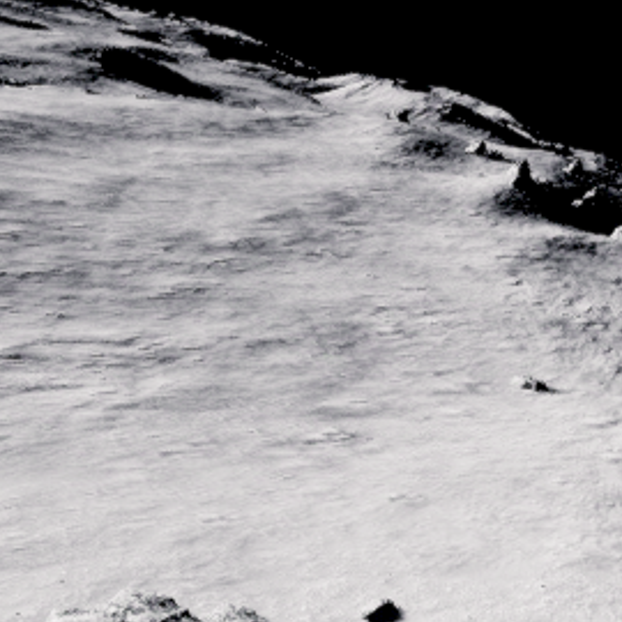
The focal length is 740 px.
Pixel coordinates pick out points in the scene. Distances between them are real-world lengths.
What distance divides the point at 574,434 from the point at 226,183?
178 ft

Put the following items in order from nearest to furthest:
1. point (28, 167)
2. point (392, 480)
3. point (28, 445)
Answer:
point (392, 480) < point (28, 445) < point (28, 167)

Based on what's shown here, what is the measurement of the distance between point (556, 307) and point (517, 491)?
1203 inches

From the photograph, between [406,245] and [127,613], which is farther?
[406,245]

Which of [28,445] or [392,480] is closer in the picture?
[392,480]

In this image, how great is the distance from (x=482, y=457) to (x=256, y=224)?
131 ft

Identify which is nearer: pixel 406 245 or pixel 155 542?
pixel 155 542

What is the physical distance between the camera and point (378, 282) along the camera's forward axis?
4825 centimetres

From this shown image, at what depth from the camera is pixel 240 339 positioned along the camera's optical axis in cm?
3559

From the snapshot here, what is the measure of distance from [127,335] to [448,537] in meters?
21.8

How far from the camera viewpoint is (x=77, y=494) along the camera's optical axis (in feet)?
55.9

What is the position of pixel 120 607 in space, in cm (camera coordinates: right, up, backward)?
(-275, -438, -1084)

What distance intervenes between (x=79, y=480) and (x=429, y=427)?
37.5 ft

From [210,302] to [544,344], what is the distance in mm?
17722

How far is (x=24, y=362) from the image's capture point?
92.7ft

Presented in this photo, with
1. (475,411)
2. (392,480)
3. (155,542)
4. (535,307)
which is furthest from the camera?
(535,307)

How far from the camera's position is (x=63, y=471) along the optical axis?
61.1 ft

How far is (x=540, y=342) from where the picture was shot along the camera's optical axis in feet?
127

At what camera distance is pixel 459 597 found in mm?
11769

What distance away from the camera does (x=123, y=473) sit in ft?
60.9

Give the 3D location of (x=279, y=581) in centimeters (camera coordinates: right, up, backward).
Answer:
(-54, -477, -1259)

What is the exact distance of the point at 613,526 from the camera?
1545 cm

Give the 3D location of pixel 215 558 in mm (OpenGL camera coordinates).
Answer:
(-1744, -4637, -13594)
